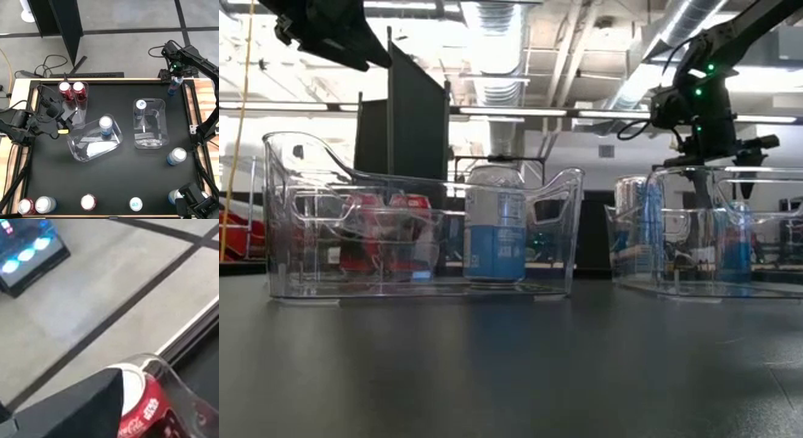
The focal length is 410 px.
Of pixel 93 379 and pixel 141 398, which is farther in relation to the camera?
pixel 141 398

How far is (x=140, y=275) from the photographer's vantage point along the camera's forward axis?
2286 millimetres

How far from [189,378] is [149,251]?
6.659ft

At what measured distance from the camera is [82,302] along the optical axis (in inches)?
91.99

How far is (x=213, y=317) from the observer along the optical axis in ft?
1.639

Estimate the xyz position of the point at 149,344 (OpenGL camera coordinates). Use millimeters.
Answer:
(182, -70, -1850)

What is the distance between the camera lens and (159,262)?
2299 mm

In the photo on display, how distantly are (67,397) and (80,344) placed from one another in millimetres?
1991

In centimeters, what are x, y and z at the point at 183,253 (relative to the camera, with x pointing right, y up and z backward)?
(41.2, 42.1, -225.7)

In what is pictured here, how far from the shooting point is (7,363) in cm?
223.3

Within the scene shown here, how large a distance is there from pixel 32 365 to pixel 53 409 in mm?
2073

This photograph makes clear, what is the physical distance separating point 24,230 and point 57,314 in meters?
0.606

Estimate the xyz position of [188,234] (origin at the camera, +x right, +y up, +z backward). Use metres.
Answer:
(0.464, 0.557, -2.377)

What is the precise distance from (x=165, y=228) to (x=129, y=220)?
1.242 feet

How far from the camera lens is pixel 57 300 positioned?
2472 millimetres

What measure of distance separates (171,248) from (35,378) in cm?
102.2

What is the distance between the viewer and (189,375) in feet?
1.552

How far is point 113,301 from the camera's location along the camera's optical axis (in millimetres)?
2213

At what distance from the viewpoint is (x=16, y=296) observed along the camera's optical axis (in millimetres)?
2704
